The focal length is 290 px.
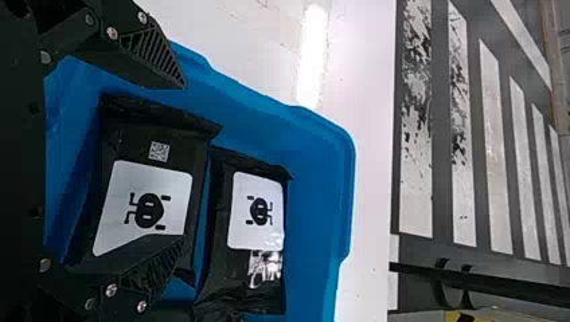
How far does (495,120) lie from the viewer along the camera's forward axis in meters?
3.099

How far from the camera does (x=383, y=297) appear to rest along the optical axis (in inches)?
15.78

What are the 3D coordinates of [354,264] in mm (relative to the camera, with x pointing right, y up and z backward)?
(84, -135, -374)

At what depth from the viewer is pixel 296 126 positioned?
0.260 metres

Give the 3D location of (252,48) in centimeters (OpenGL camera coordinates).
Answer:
(-4.1, 12.4, -32.3)

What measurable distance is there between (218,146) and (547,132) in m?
5.828

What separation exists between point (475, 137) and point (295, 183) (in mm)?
2949

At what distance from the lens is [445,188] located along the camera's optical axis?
2185mm

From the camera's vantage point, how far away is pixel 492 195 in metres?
2.753

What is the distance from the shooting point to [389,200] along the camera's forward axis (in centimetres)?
44.0

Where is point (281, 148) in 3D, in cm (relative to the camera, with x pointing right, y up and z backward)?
(-0.7, 1.2, -29.3)

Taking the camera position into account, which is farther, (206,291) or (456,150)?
(456,150)

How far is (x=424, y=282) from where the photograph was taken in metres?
1.840

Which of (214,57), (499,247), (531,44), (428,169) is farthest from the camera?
(531,44)

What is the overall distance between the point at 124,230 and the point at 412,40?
95.92 inches

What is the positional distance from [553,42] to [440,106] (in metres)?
4.795

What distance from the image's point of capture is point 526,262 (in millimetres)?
3067

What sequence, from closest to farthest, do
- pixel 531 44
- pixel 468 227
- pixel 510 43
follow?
pixel 468 227 < pixel 510 43 < pixel 531 44

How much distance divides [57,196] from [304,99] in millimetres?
261

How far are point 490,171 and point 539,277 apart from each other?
1.551m

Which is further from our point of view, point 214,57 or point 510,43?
point 510,43

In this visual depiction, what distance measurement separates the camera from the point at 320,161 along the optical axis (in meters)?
0.290

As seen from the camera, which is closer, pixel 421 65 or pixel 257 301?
pixel 257 301
